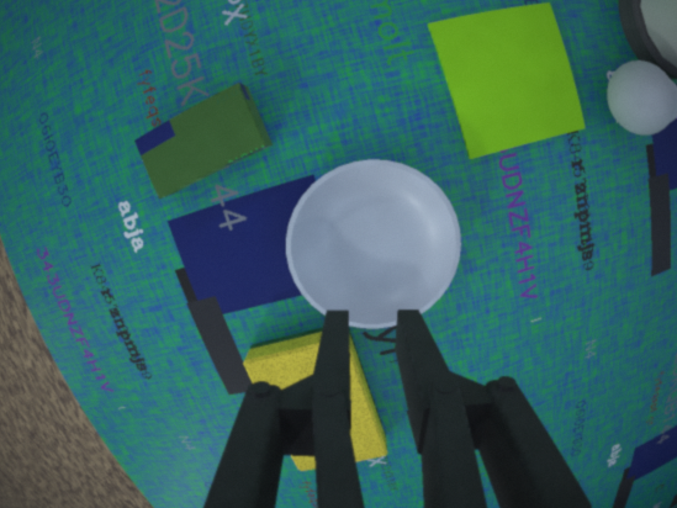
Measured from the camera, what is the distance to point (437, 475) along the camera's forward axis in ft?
0.20

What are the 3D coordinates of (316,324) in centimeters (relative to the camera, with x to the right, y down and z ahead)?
(-1.5, 4.9, 27.0)

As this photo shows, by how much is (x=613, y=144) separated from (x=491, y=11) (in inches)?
5.02

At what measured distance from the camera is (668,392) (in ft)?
0.95

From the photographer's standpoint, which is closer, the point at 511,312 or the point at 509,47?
the point at 509,47

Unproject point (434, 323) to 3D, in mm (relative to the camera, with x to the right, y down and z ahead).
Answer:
(67, 49, 267)

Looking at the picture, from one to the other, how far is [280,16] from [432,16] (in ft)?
0.31

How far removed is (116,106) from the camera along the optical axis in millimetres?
228

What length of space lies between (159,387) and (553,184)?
0.34 meters

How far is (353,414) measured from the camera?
263 millimetres

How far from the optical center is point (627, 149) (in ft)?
0.74

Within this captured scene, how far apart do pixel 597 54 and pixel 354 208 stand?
206 mm

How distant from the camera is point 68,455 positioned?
143.9 centimetres

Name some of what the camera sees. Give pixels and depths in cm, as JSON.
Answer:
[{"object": "bowl", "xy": [373, 242], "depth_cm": 24.7}, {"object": "box", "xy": [202, 139], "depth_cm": 21.4}, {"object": "bulb", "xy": [650, 99], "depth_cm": 17.1}, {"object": "tile", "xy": [507, 77], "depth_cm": 21.4}]

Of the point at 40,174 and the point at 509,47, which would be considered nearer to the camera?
the point at 509,47

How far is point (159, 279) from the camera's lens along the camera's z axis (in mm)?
264

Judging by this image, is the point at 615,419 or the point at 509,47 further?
the point at 615,419

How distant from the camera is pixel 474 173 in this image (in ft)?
0.78
